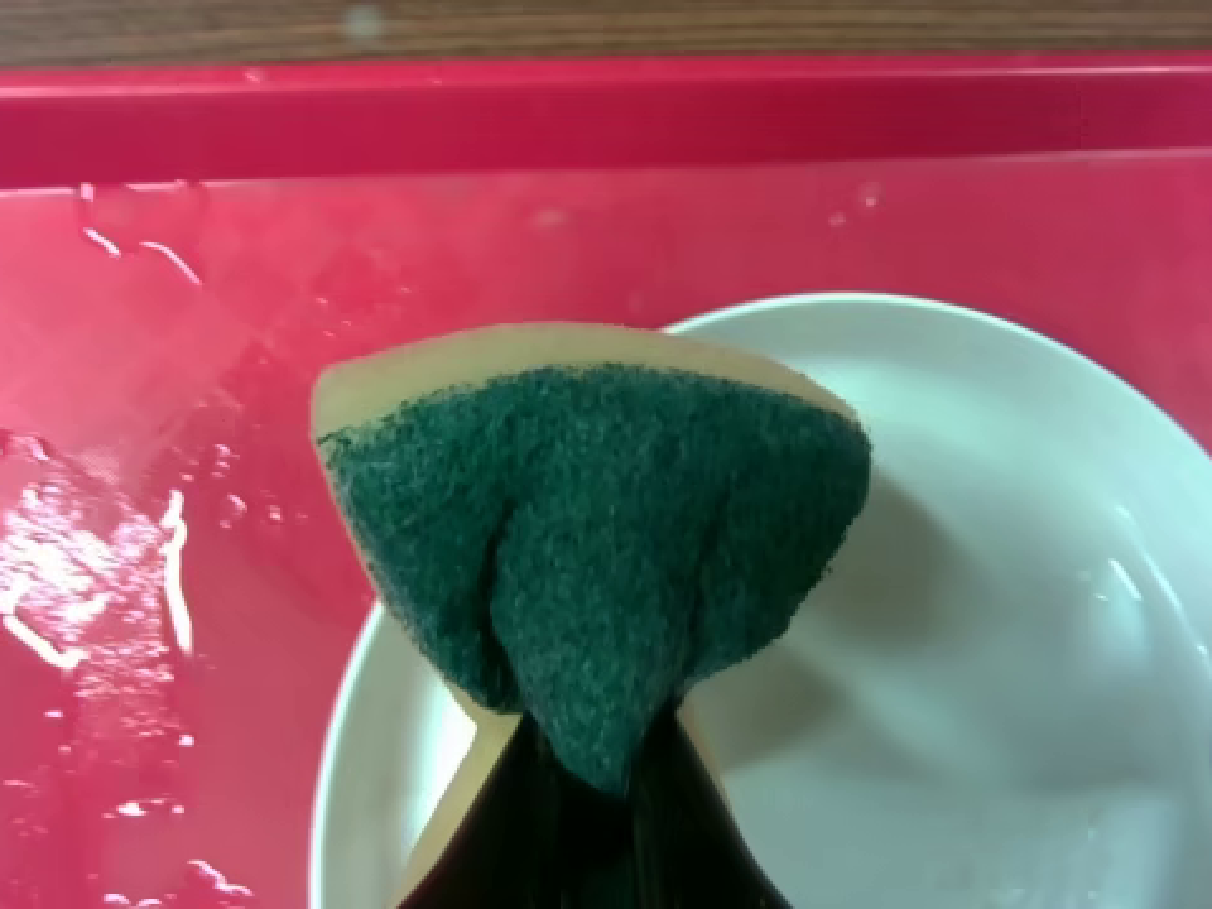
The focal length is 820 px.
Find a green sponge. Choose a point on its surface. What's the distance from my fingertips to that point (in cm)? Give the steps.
Where the fingertips would meet: pixel (596, 746), depth: about 9.5 cm
Green sponge: pixel (599, 508), depth: about 8.0 cm
Ahead = object depth - fingertip depth = 8.0 - 9.5 = -1.5 cm
Right of the fingertips: about 0.0 cm
Down from the fingertips: about -2.9 cm
Distance = sqrt(ahead^2 + right^2 + down^2) = sqrt((-1.5)^2 + 0.0^2 + (-2.9)^2) = 3.3 cm
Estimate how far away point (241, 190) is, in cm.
15.4
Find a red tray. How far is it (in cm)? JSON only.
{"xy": [84, 594], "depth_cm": 14.2}
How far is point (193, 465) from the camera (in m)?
0.15
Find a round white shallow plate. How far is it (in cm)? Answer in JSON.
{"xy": [965, 736], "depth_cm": 15.8}
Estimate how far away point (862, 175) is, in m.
0.17
